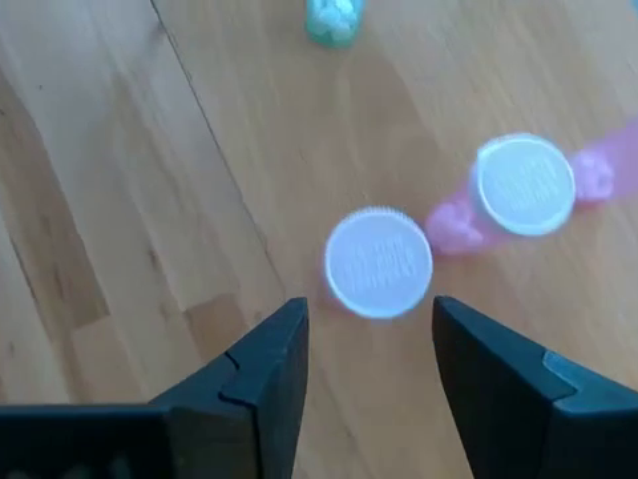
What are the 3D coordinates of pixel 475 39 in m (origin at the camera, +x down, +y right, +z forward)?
(-0.088, 0.069, 0.185)

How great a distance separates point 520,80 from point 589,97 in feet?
0.104

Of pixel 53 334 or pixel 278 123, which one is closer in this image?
pixel 278 123

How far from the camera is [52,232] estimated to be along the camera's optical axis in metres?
0.312

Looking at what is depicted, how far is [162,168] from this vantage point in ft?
1.059

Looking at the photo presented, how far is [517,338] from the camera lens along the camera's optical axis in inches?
3.12

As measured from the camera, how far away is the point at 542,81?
183 mm

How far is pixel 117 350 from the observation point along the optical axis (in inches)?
11.79

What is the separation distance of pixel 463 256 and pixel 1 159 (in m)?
0.330

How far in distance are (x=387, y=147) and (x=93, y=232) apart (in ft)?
0.773

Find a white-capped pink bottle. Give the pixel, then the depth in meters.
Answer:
(378, 261), 0.111 meters

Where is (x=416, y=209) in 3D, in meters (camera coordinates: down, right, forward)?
(-0.012, 0.039, 0.170)

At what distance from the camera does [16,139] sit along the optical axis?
0.322m

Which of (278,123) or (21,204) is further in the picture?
(21,204)

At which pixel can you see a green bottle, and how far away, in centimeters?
(331,20), 17.2 centimeters

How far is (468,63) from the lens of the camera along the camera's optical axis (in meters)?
0.183

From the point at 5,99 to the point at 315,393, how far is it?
0.329m

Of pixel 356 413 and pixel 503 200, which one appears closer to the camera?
pixel 503 200

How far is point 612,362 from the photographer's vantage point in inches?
6.36
